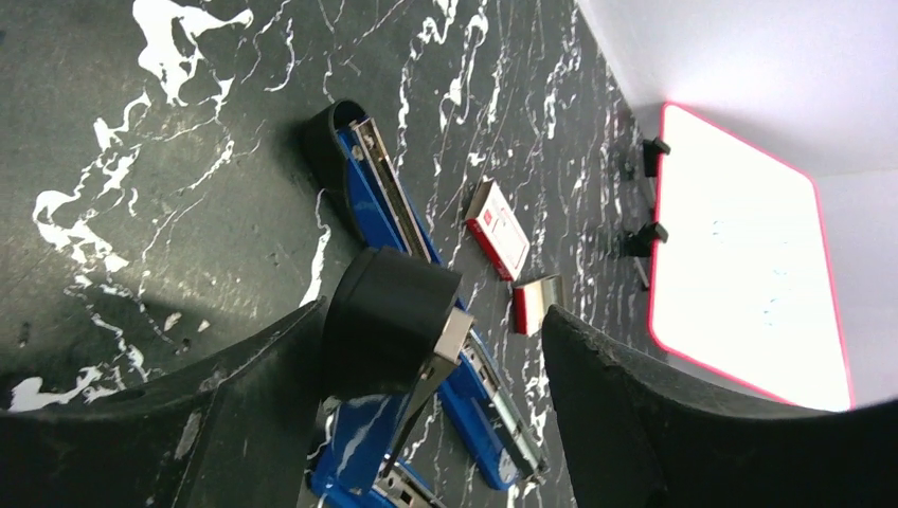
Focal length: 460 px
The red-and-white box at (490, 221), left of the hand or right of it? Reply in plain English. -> The red-and-white box at (490, 221) lies to the gripper's right.
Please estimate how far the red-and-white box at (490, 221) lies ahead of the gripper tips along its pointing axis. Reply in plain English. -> The axial distance from the jaws to the red-and-white box at (490, 221) is 14.6 cm.
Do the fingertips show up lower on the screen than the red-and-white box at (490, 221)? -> Yes.
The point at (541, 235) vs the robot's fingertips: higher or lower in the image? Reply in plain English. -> The point at (541, 235) is higher in the image.
